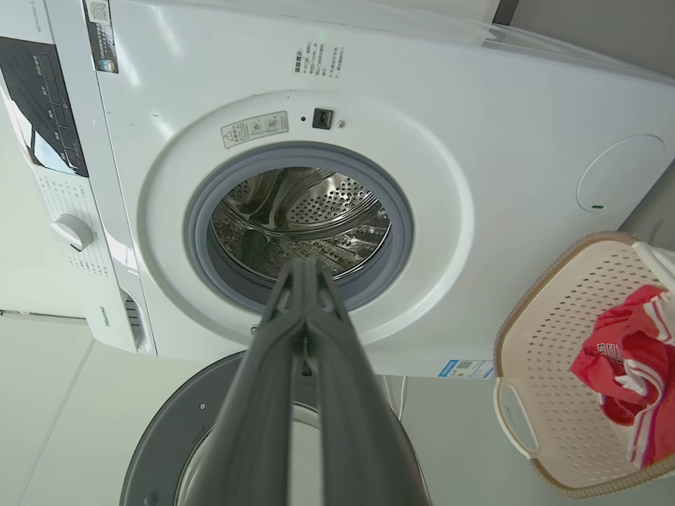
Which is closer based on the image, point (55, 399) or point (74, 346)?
point (55, 399)

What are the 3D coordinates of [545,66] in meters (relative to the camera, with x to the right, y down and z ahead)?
(0.214, -0.193, 0.372)

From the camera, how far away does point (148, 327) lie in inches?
23.27

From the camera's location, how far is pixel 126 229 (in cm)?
45.4

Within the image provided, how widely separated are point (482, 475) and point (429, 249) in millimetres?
624

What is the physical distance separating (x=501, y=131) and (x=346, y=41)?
0.206 m

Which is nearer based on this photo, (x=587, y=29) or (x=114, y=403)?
(x=587, y=29)

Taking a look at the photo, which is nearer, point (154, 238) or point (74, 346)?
point (154, 238)

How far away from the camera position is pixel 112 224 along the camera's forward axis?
0.446 meters

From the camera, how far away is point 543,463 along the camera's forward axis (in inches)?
18.83

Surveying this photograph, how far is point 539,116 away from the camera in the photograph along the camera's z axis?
40.7cm

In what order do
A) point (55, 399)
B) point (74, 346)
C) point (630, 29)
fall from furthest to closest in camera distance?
point (74, 346)
point (55, 399)
point (630, 29)

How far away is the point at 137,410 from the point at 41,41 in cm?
122.4

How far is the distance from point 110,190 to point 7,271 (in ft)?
4.275

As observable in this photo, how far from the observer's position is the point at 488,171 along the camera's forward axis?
446 millimetres

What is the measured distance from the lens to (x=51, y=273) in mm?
1224

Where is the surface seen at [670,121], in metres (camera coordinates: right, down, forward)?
(0.393, -0.155, 0.430)

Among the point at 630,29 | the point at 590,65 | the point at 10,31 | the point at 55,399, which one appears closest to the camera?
the point at 10,31

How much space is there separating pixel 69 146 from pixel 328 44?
0.322 metres

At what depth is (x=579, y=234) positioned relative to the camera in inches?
20.90

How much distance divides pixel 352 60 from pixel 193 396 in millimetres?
546

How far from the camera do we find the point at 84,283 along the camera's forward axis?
521mm

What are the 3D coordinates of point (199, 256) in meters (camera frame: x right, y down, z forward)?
(-0.215, 0.006, 0.517)
